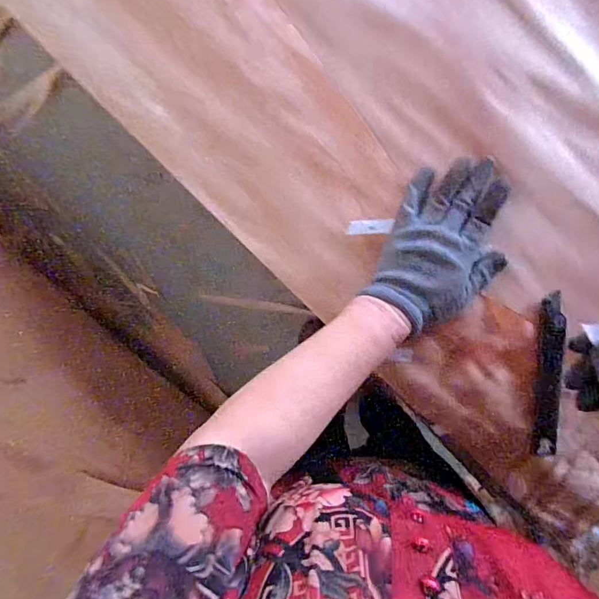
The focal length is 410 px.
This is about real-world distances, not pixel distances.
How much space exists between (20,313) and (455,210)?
51.09 inches

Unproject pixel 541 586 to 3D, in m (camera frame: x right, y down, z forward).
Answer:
(0.147, 0.174, 0.234)

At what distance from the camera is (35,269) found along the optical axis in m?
1.30

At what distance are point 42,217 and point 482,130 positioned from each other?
138.8 centimetres

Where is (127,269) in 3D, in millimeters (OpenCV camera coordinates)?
(-540, -93, 1362)

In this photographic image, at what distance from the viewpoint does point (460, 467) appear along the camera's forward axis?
0.44 metres

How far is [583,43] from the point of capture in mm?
356

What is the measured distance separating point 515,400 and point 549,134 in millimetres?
255

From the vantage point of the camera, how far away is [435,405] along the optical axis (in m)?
0.43

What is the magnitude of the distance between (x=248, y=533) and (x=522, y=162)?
0.38m

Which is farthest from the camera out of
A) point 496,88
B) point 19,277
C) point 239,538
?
point 19,277

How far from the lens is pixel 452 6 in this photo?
37.0cm

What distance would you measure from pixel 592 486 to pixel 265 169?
1.528ft

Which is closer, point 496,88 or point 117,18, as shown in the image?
point 496,88

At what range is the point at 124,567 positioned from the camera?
21.3 centimetres

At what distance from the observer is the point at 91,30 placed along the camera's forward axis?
460 mm

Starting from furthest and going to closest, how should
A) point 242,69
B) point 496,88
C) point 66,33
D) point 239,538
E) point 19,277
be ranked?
point 19,277 > point 66,33 > point 242,69 > point 496,88 > point 239,538

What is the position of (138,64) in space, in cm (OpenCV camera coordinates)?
(-16.4, -24.2, 45.0)

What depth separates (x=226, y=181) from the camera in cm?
44.1

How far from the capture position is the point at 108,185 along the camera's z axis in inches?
56.68

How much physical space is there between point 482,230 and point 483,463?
248 millimetres

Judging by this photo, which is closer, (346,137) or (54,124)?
(346,137)

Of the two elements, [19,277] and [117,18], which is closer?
[117,18]
